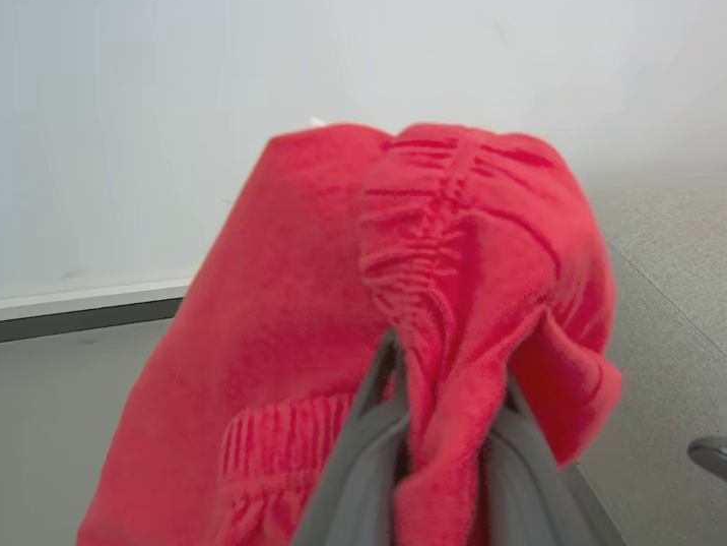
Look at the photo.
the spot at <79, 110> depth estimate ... 57 cm
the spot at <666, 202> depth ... 53 cm
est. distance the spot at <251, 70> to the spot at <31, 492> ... 53 cm
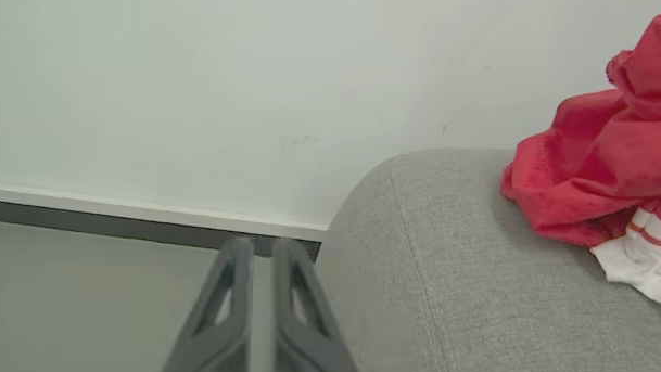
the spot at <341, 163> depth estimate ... 76 cm
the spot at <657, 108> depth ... 32 cm
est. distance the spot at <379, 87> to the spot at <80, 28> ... 39 cm
